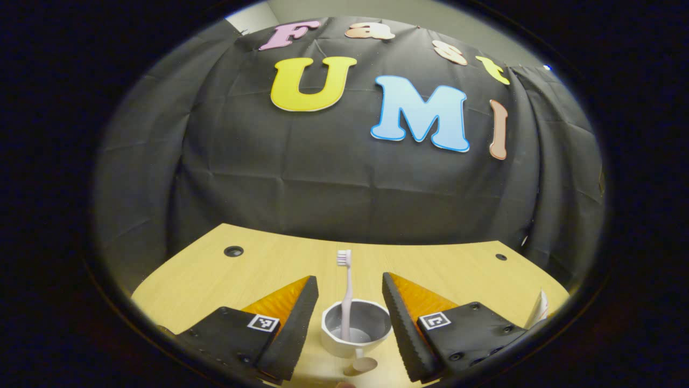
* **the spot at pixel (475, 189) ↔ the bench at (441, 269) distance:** 18.4 in
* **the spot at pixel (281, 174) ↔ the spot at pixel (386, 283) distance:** 20.5 in
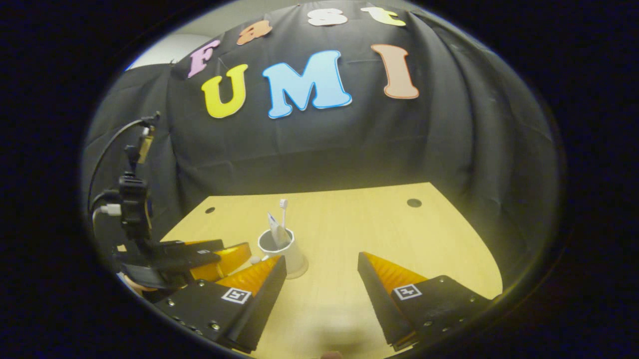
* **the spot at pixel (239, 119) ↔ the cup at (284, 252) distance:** 28.4 in
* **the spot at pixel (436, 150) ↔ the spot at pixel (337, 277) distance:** 27.0 in
